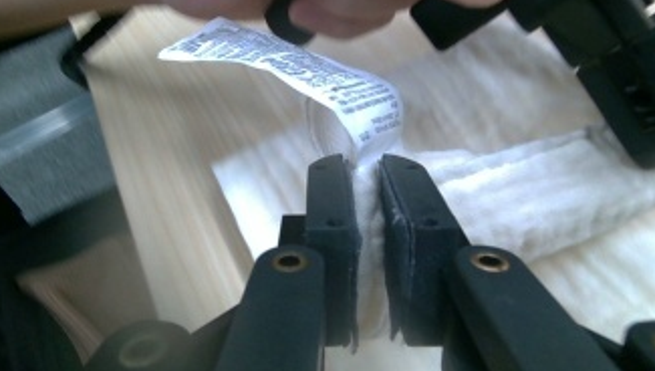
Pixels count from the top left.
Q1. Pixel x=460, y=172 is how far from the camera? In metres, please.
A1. 0.139 metres.

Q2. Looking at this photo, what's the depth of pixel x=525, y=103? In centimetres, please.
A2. 18.8 centimetres.

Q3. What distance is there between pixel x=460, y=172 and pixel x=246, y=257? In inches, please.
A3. 3.5 inches.

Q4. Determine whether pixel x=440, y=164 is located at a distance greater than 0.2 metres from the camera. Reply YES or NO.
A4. NO.

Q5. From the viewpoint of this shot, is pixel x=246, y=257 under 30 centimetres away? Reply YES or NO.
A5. YES.

